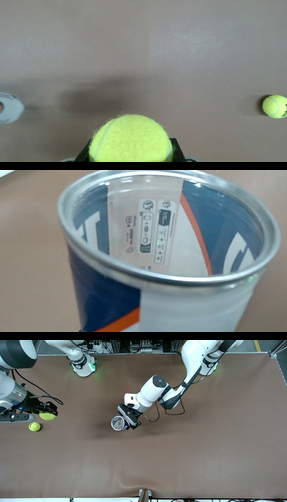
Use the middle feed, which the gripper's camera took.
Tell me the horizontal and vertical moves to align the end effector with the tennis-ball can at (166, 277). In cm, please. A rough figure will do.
right: 1, up: 6
